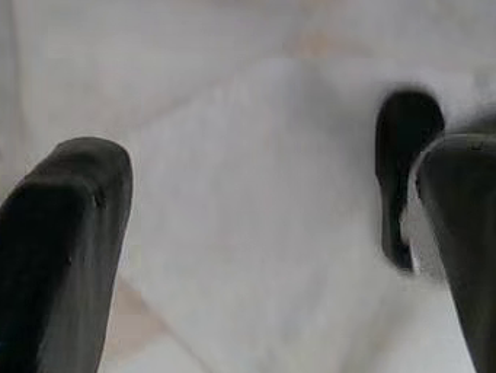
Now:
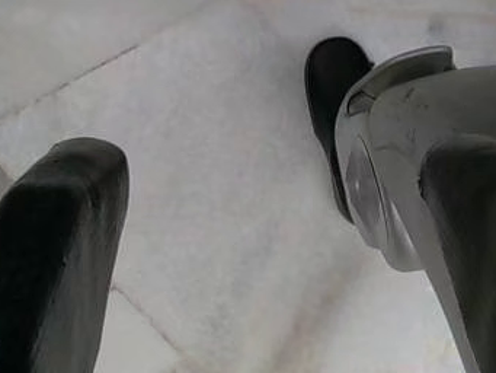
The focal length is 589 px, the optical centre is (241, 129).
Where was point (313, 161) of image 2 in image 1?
[361, 209]
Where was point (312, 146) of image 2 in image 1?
[361, 195]
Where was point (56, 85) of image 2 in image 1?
[112, 135]
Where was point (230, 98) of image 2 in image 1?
[280, 149]
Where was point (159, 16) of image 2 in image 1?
[212, 71]
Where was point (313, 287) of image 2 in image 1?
[360, 333]
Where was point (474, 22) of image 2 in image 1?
out of view
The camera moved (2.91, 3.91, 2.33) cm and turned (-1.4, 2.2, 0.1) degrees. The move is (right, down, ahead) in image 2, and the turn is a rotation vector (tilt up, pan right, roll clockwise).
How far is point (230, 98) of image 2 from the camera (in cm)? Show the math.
In image 1: (280, 149)
Lens distortion: small
Without the rotation = (280, 149) rotated by (1.4, -2.2, -0.1) degrees = (257, 135)
Parallax in y = 135 - 98 = 37 px
Pixels from centre = 135 - 129 = 6 px
Depth = (focal length * move down - pixels from centre * move ahead) / parallax = (589 * 3.91 - 6 * 2.33) / 37 = (2302.99 - 13.98) / 37 = 2289.01 / 37 = 61.9 cm
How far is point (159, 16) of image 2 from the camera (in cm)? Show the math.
In image 1: (212, 71)
Lens distortion: small
Without the rotation = (212, 71) rotated by (1.4, -2.2, -0.1) degrees = (189, 56)
Parallax in y = 56 - 16 = 40 px
Pixels from centre = 56 - 129 = -73 px
Depth = (focal length * move down - pixels from centre * move ahead) / parallax = (589 * 3.91 - (-73) * 2.33) / 40 = (2302.99 - (-170.09)) / 40 = 2473.08 / 40 = 61.8 cm
